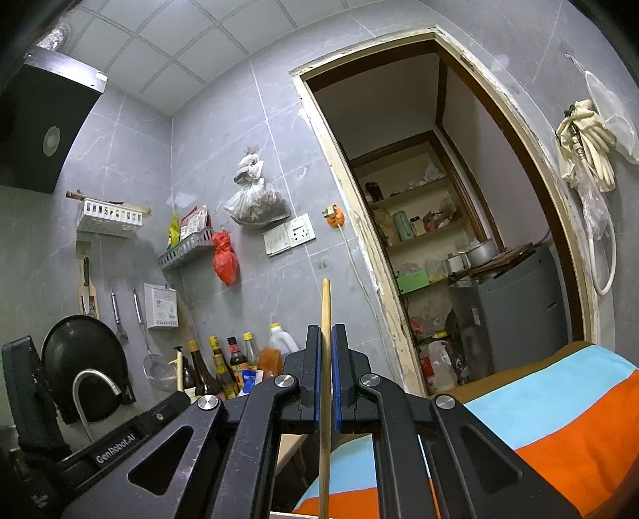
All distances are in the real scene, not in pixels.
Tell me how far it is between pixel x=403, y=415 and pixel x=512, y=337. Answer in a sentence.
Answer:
Measured point to point, pixel x=403, y=415 and pixel x=512, y=337 are 114.9 cm apart.
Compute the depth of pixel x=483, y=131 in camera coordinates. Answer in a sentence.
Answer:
The depth of pixel x=483, y=131 is 101.8 cm.
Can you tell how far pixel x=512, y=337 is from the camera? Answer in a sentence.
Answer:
Pixel x=512, y=337 sits 81.8 cm from the camera.
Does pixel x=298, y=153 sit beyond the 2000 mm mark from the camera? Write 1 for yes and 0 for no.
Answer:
0
